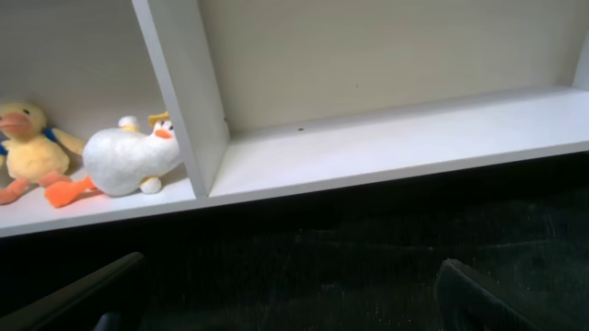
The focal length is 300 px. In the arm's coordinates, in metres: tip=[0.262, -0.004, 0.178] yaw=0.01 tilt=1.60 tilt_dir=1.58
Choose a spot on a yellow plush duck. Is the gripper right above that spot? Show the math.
Yellow plush duck: pixel (35, 157)
Spot straight below the gripper: below the image
Offset right in the image: about -0.353 m
Offset up in the image: about 0.275 m
Image right, in the arm's axes = (cos(yaw), sin(yaw)) = (cos(0.01), sin(0.01)) = (1.000, 0.010)
Image up, in the arm's axes = (-sin(yaw), cos(yaw)) = (-0.010, 1.000)
Move = offset right * image right + offset up * image up = -0.353 * (1.000, 0.010) + 0.275 * (-0.010, 1.000) = (-0.356, 0.271) m
New position = tip + move = (0.262, -0.004) + (-0.356, 0.271) = (-0.094, 0.267) m
Distance to move = sqrt((-0.356)^2 + 0.271^2) = 0.447 m
Lined up (within 0.02 m)? 0.447 >= 0.02, so no
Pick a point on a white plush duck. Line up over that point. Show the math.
White plush duck: pixel (130, 157)
Spot straight below the gripper: below the image
Offset right in the image: about -0.195 m
Offset up in the image: about 0.226 m
Image right, in the arm's axes = (cos(yaw), sin(yaw)) = (cos(0.01), sin(0.01)) = (1.000, 0.010)
Image up, in the arm's axes = (-sin(yaw), cos(yaw)) = (-0.010, 1.000)
Move = offset right * image right + offset up * image up = -0.195 * (1.000, 0.010) + 0.226 * (-0.010, 1.000) = (-0.197, 0.224) m
New position = tip + move = (0.262, -0.004) + (-0.197, 0.224) = (0.065, 0.220) m
Distance to move = sqrt((-0.197)^2 + 0.224^2) = 0.298 m
Lined up to begin with (within 0.02 m)? 0.298 >= 0.02, so no
